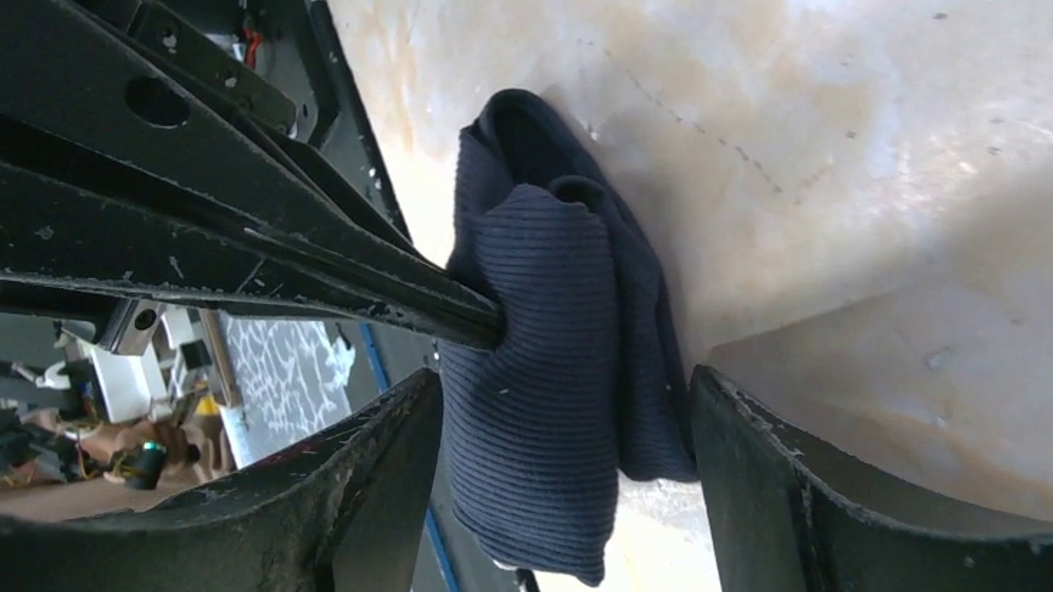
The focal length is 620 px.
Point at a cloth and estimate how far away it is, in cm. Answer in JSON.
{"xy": [565, 402], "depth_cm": 14.0}
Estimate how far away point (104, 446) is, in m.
0.827
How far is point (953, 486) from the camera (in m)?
0.111
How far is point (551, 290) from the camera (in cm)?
13.7
